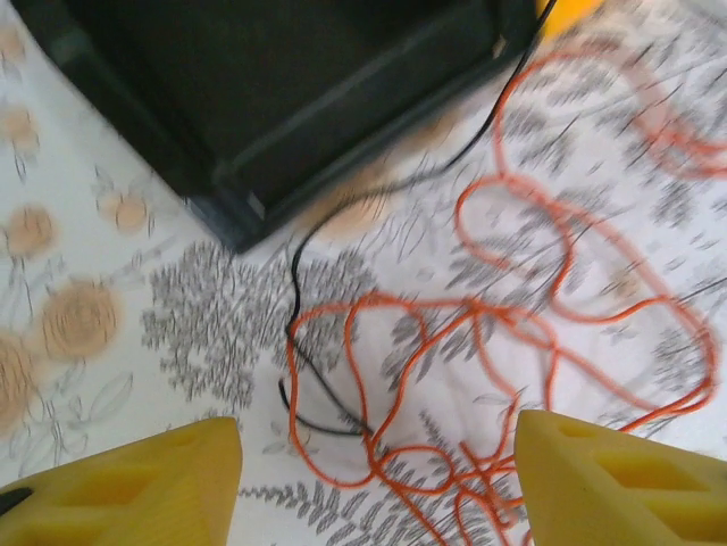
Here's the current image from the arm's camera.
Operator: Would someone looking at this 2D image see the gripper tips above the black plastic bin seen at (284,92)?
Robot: No
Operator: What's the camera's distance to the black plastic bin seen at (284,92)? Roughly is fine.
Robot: About 168 mm
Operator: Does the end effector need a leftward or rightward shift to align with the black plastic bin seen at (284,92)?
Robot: Left
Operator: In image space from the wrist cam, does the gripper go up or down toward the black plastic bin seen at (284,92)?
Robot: Up
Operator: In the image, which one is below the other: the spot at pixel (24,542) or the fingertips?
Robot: The spot at pixel (24,542)
